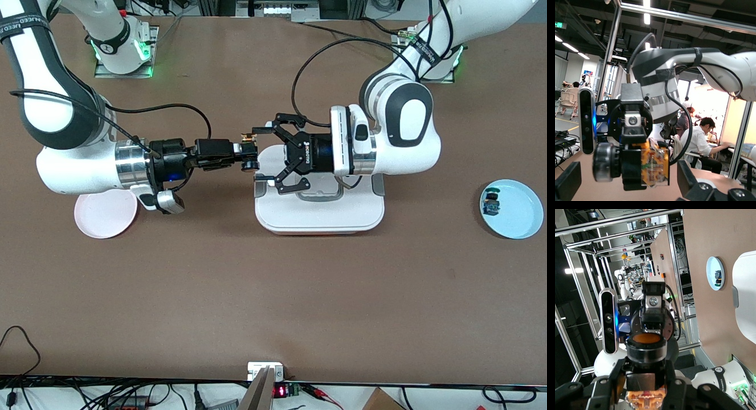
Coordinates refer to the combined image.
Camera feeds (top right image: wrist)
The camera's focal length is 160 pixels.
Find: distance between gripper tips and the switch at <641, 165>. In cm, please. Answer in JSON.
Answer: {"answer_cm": 2}
